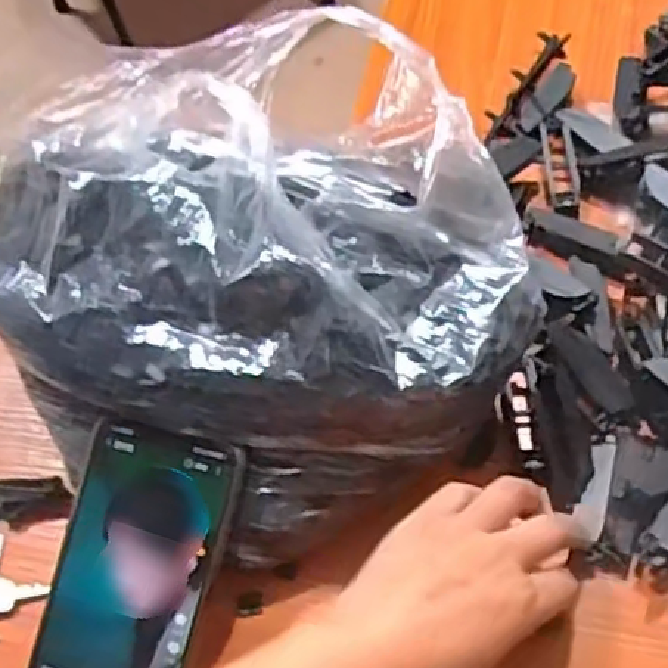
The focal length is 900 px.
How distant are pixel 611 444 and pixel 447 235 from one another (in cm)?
14.2

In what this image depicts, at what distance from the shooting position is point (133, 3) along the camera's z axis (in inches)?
78.51

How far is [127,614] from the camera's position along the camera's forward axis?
429mm

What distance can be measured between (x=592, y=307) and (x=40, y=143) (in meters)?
0.305

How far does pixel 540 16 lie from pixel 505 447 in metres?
0.371

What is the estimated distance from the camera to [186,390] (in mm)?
433

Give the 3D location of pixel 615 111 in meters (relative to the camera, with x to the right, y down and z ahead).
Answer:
(0.192, -0.147, 0.624)

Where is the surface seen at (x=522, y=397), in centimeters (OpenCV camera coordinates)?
(10.9, 3.7, 51.3)

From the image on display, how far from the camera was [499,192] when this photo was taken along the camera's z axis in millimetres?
461

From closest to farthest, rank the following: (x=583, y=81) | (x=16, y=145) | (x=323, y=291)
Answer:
1. (x=323, y=291)
2. (x=16, y=145)
3. (x=583, y=81)

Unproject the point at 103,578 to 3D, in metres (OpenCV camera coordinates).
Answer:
(-0.112, 0.121, 0.441)

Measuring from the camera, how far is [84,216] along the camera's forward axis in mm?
463

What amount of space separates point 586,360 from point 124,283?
9.89 inches

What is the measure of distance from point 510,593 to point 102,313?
23.2 cm

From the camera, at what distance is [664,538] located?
41.4 centimetres

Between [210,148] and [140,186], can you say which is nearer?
[140,186]

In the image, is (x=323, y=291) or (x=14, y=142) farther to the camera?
(x=14, y=142)

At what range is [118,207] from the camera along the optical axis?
44.9 cm

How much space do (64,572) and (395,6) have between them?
0.501m

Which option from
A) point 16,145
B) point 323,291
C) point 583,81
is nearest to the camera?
point 323,291

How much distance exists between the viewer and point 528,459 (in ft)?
1.610

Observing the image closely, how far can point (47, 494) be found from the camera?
508 mm

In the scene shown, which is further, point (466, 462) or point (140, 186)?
point (466, 462)
